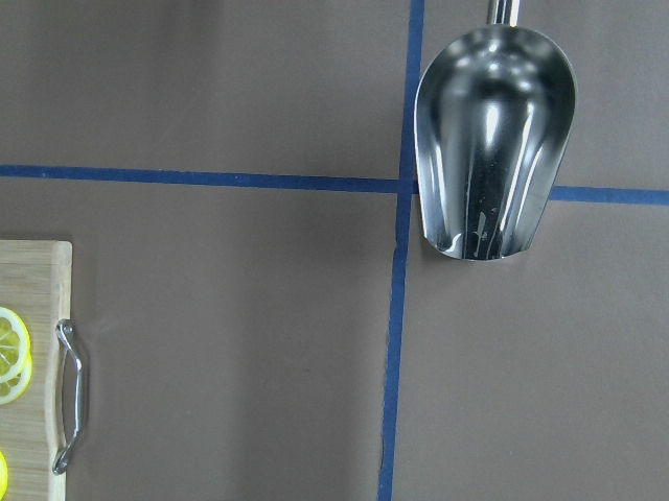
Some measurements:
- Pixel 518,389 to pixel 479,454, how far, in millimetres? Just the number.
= 54
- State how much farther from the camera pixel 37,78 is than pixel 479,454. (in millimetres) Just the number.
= 53
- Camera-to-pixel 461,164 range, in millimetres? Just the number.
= 315
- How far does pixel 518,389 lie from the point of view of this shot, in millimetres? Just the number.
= 336
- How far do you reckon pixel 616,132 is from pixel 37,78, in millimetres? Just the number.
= 443
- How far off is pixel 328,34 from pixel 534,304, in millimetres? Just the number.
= 245
